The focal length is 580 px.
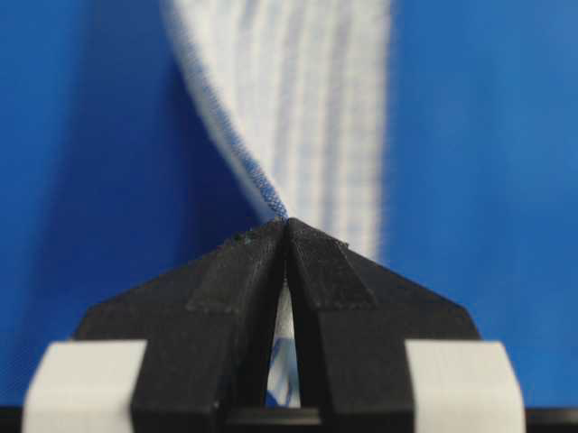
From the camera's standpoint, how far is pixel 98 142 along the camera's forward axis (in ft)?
0.852

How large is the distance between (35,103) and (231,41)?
0.319 ft

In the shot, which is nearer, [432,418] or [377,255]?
[432,418]

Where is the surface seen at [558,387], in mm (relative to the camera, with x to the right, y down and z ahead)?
(138, 87, 280)

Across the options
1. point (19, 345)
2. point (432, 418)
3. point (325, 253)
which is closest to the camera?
point (432, 418)

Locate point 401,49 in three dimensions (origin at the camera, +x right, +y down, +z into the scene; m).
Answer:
(0.068, -0.087, 0.311)

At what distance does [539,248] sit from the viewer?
0.976 ft

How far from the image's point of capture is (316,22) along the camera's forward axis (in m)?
0.302

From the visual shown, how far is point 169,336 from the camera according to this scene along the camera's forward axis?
0.284 feet

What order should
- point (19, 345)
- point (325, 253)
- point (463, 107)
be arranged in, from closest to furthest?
point (325, 253) < point (19, 345) < point (463, 107)

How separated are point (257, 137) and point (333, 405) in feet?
0.693

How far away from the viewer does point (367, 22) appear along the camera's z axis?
309 millimetres

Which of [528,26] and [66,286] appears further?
[528,26]

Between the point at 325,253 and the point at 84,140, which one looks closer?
the point at 325,253

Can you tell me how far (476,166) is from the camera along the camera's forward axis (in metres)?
0.302

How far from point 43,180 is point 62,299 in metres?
0.053

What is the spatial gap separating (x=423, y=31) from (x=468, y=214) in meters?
0.105

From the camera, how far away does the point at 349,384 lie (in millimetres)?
79

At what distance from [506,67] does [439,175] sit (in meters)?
0.084

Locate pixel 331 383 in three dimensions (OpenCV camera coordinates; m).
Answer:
(0.008, 0.024, 0.081)

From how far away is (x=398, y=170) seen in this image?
290 mm

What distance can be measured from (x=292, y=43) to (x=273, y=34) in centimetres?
1.1

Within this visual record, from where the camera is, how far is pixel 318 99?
0.960 ft
